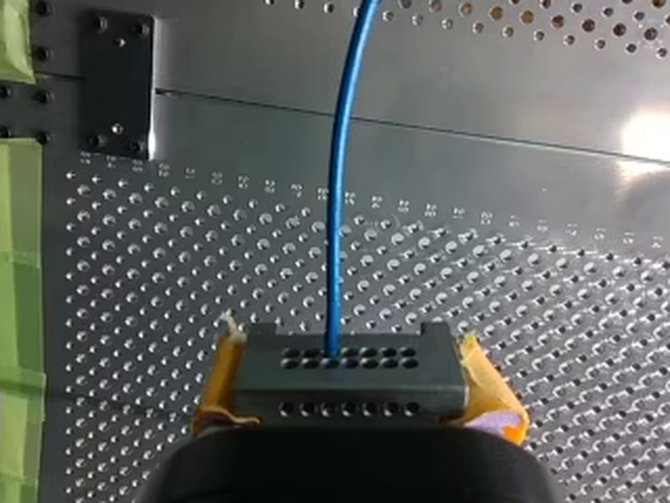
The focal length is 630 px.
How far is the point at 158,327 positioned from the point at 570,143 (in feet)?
1.116

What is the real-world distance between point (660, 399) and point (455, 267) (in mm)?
187

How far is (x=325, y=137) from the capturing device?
1.482 ft

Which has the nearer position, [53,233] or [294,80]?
[294,80]

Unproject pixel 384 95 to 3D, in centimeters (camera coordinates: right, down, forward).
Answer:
(3.4, -10.8, 44.0)

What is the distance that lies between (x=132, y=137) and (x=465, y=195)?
0.244 m

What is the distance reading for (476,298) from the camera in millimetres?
471

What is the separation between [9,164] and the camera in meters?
0.483

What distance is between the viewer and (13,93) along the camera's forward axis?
468 mm

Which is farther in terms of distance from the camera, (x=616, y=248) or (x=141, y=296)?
(x=141, y=296)

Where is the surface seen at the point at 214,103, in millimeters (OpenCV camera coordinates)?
(-86, -105, 455)

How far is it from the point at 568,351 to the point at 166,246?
0.316 m

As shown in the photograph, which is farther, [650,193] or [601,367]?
[601,367]

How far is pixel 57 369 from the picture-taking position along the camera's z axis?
526 mm

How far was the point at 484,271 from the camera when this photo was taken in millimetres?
464

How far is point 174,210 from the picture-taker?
47.8cm

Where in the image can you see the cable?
(336, 189)

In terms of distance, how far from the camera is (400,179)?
45.4cm
